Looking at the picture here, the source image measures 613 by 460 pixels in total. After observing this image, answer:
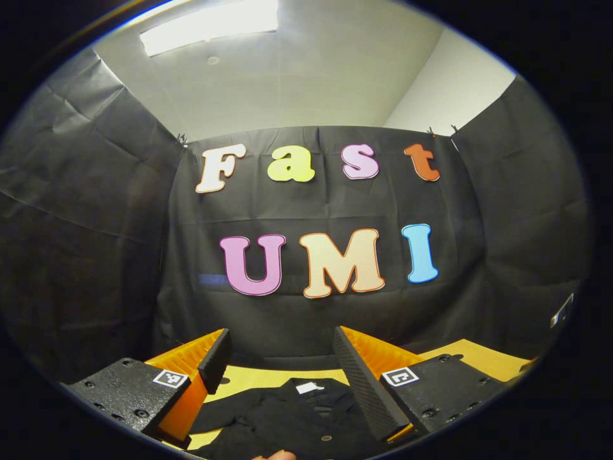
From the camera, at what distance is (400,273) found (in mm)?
777

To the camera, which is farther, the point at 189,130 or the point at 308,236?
the point at 189,130

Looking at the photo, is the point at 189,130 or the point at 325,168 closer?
the point at 325,168

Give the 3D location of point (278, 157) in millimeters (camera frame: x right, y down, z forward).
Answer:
(-139, -426, 979)

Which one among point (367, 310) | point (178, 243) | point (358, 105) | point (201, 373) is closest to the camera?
point (201, 373)

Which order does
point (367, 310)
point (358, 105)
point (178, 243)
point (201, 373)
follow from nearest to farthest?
point (201, 373), point (367, 310), point (178, 243), point (358, 105)

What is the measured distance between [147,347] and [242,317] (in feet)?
1.708

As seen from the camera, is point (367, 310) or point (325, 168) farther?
point (325, 168)

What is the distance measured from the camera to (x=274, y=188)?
3.056ft

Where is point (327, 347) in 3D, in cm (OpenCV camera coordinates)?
(10.3, 55.8, 72.1)

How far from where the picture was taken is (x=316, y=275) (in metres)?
0.806

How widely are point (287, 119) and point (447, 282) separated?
2419 mm

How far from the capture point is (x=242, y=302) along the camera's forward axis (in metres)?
0.796

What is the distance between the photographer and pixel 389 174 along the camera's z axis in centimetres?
90.1

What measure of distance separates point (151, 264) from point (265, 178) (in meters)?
0.742

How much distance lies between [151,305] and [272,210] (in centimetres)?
79.3

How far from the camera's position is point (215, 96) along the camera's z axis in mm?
1608

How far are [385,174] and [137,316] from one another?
4.470 feet

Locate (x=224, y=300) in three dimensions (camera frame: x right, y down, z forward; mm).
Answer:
(-360, 361, 802)

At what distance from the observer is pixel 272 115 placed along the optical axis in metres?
2.044

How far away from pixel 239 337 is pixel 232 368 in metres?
0.194

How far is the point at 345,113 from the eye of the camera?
198.8 cm

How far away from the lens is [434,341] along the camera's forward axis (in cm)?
66.8
